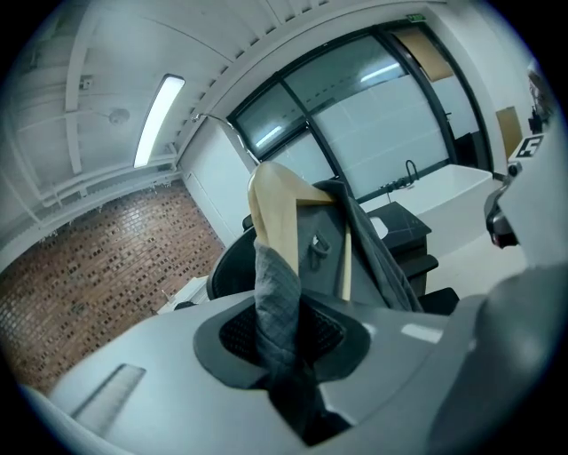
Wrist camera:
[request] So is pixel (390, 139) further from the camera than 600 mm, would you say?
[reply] Yes
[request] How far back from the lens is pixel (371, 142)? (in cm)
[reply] 131.7
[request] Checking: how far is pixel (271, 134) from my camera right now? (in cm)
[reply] 169.7
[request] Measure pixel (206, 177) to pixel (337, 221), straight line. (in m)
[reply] 2.354
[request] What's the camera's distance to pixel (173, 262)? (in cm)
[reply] 166.3
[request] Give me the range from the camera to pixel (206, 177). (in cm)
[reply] 197.4
